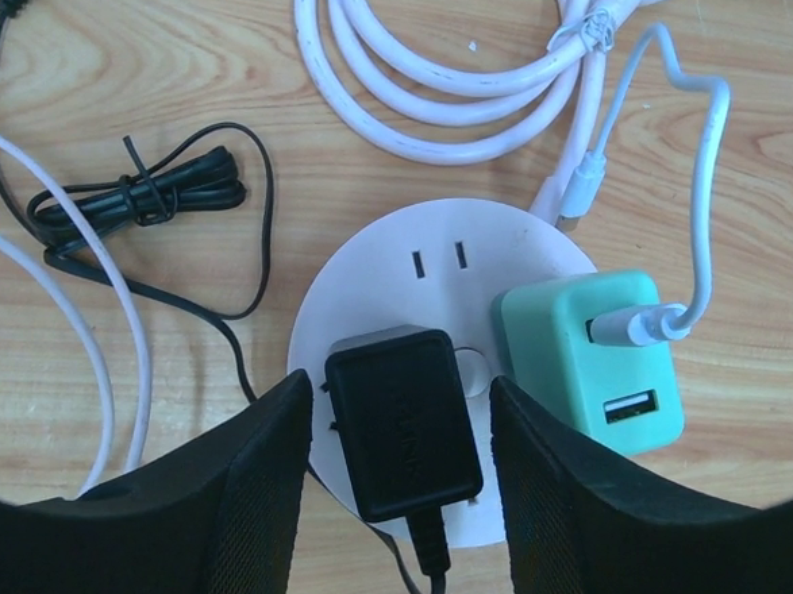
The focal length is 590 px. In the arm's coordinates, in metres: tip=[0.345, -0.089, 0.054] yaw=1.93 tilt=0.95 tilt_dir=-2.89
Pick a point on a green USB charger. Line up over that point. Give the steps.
Green USB charger: at (603, 386)
Spot straight below the gripper: (397, 384)
Gap right in the image ≈ 0.041 m
Gap up in the image ≈ 0.002 m
Image right, in the arm's axes = (cos(yaw), sin(yaw)) = (cos(1.93), sin(1.93)) = (-0.352, 0.936)
Image up, in the arm's axes = (-sin(yaw), cos(yaw)) = (-0.936, -0.352)
Move = gap right · image right + gap up · image up = 0.041 · (-0.352, 0.936) + 0.002 · (-0.936, -0.352) = (-0.016, 0.038) m
Goal = tip + move = (0.345, -0.089) + (-0.016, 0.038) = (0.329, -0.051) m
Length of the move = √((-0.016)² + 0.038²) = 0.041 m
Lined up already (within 0.02 m)? 0.041 ≥ 0.02, so no
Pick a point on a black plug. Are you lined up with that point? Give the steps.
Black plug: at (392, 367)
Spot straight below the gripper: (397, 384)
Gap right in the image ≈ -0.005 m
Gap up in the image ≈ 0.005 m
Image right, in the arm's axes = (cos(yaw), sin(yaw)) = (cos(1.93), sin(1.93)) = (-0.352, 0.936)
Image up, in the arm's axes = (-sin(yaw), cos(yaw)) = (-0.936, -0.352)
Move = gap right · image right + gap up · image up = -0.005 · (-0.352, 0.936) + 0.005 · (-0.936, -0.352) = (-0.003, -0.006) m
Goal = tip + move = (0.345, -0.089) + (-0.003, -0.006) = (0.342, -0.095) m
Length of the move = √((-0.003)² + (-0.006)²) = 0.007 m
Lined up (within 0.02 m)? 0.007 < 0.02, so yes
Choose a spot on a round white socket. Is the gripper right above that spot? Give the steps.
Round white socket: at (420, 272)
Spot straight below the gripper: (397, 384)
Gap right in the image ≈ 0.008 m
Gap up in the image ≈ 0.031 m
Image right, in the arm's axes = (cos(yaw), sin(yaw)) = (cos(1.93), sin(1.93)) = (-0.352, 0.936)
Image up, in the arm's axes = (-sin(yaw), cos(yaw)) = (-0.936, -0.352)
Move = gap right · image right + gap up · image up = 0.008 · (-0.352, 0.936) + 0.031 · (-0.936, -0.352) = (-0.032, -0.003) m
Goal = tip + move = (0.345, -0.089) + (-0.032, -0.003) = (0.313, -0.092) m
Length of the move = √((-0.032)² + (-0.003)²) = 0.032 m
Lined up (within 0.02 m)? 0.032 ≥ 0.02, so no
